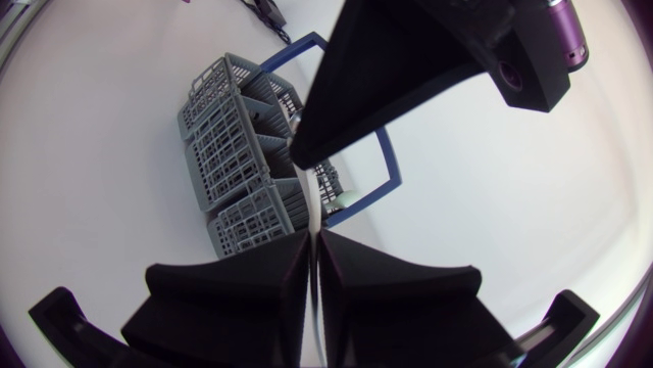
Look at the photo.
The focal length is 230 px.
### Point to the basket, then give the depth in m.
(240, 163), 0.209 metres

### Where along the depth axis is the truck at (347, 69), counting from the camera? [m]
Truck not found

